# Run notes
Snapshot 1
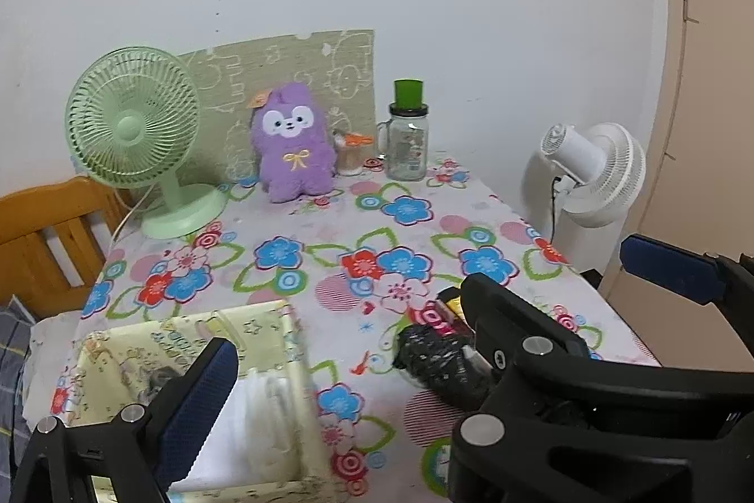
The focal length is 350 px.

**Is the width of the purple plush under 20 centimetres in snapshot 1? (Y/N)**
Y.

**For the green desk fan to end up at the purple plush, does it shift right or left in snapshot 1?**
Right.

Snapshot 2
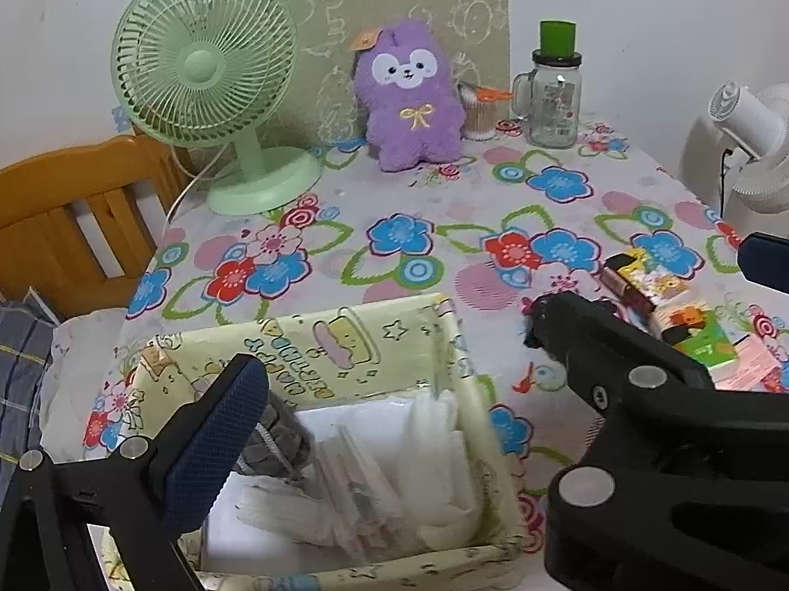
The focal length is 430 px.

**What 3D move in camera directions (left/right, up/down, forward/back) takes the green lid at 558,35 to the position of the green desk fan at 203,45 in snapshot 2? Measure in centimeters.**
Left 40.0 centimetres / down 8.3 centimetres / back 17.4 centimetres.

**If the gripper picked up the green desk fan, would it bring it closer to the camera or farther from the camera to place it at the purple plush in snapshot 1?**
Farther.

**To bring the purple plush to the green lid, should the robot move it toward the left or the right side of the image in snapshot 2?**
Right.

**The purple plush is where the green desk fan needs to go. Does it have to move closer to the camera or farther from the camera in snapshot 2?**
Farther.

